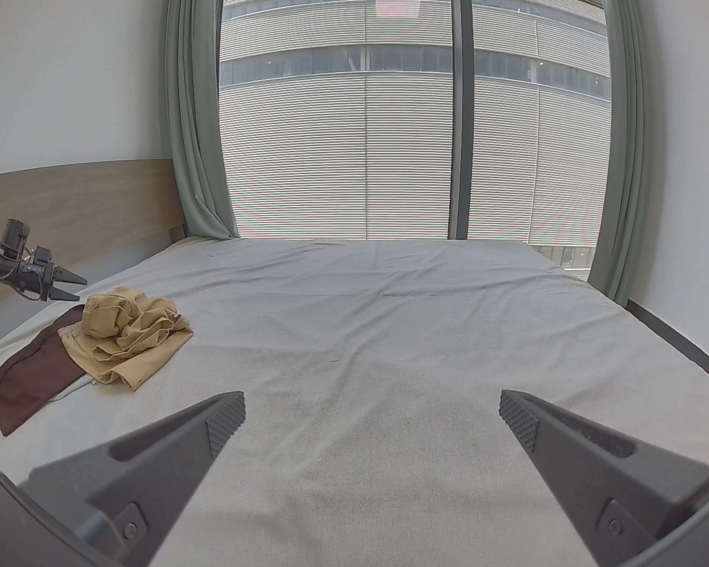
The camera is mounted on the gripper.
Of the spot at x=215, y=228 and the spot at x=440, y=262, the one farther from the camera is the spot at x=215, y=228.
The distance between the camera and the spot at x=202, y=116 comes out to 1.20 meters.
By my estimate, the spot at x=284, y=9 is 1.09 meters from the camera.
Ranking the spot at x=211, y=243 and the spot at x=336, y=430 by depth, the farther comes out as the spot at x=211, y=243.
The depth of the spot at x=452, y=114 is 1.30 meters.
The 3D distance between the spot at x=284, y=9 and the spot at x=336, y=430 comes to 1.94 meters.
